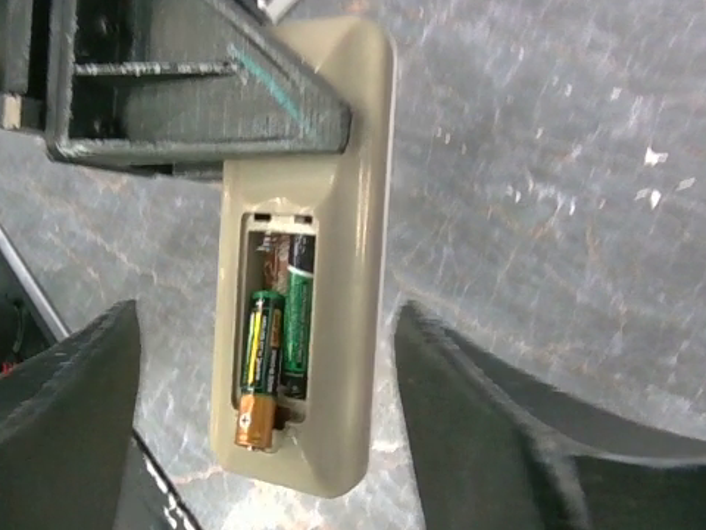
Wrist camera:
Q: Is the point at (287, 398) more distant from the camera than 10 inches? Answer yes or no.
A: No
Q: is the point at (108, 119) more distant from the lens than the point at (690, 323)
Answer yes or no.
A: No
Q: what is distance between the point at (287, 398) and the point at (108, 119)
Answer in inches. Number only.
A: 3.8
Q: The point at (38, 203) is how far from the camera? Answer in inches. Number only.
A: 20.5
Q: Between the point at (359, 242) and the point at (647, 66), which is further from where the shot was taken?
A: point at (647, 66)
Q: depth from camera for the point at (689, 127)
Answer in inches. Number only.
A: 14.9
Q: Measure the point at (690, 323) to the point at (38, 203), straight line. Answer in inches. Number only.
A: 19.0
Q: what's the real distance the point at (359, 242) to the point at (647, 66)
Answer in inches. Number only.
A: 12.0
